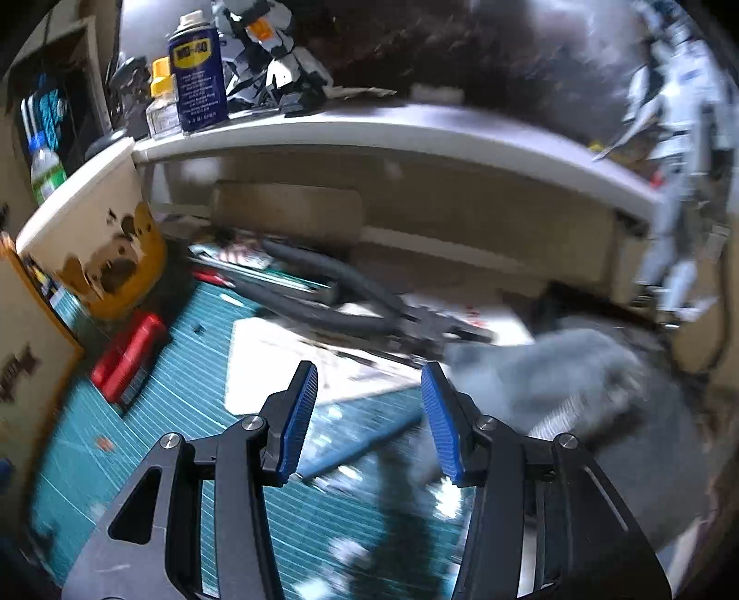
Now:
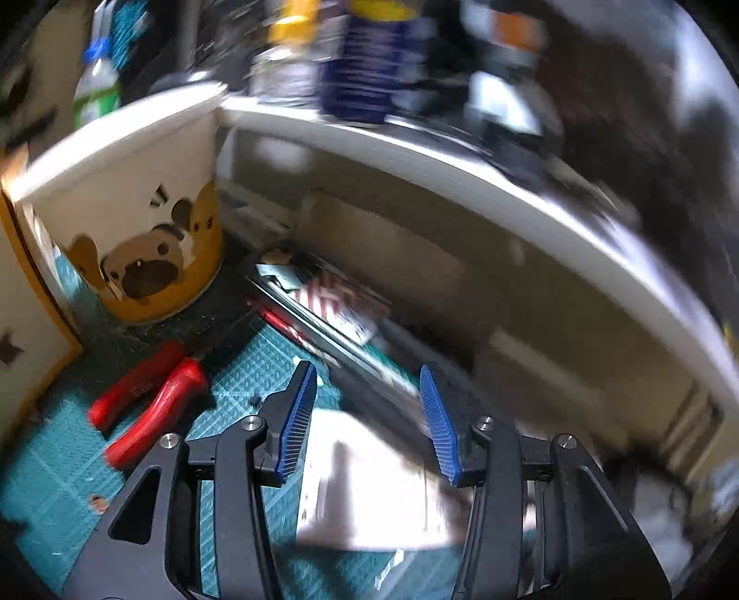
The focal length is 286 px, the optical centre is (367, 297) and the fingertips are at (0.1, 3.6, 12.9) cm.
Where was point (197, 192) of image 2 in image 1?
[134, 208]
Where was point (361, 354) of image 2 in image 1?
[265, 276]
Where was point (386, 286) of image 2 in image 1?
[283, 228]
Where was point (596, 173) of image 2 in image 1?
[411, 79]
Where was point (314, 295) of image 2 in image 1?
[230, 251]
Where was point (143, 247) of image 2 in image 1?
[108, 251]
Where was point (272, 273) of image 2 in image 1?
[201, 248]
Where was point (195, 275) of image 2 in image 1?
[148, 267]
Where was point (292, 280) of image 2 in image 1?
[215, 248]
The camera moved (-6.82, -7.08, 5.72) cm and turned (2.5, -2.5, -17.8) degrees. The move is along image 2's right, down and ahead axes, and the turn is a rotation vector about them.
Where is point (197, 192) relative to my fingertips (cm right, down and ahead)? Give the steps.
Match in image 1: (134, 208)
Lens distortion: too large to triangulate
Depth by eye: about 16.5 cm
Right of the camera: about -11.9 cm
Down from the camera: about -7.4 cm
From the fingertips = (right, down, depth) - fingertips = (-11.9, -7.4, 16.5) - (0.1, 3.6, 12.9) = (-12.0, -11.0, 3.6) cm
Between the fingers? no
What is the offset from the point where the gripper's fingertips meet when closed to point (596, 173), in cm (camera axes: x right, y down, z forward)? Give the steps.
Match in image 1: (411, 79)
Lens distortion: too large to triangulate
Depth by eye: about 14.1 cm
Right of the camera: about 16.6 cm
Down from the camera: about -8.9 cm
From the fingertips = (right, down, depth) - fingertips = (16.6, -8.9, 14.1) - (0.1, 3.6, 12.9) = (16.5, -12.5, 1.2) cm
Between the fingers? no
